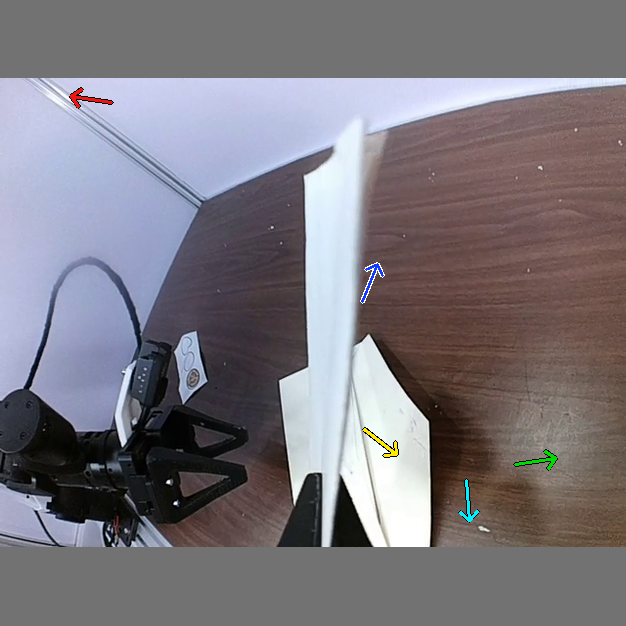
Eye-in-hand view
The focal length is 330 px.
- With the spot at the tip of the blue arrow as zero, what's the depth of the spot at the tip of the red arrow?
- 0.170 metres.
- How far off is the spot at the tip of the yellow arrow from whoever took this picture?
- 0.262 metres.
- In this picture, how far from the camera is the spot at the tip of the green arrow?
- 0.184 metres.
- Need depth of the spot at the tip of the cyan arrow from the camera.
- 0.201 metres.
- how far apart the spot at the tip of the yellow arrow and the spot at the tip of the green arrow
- 0.133 metres.
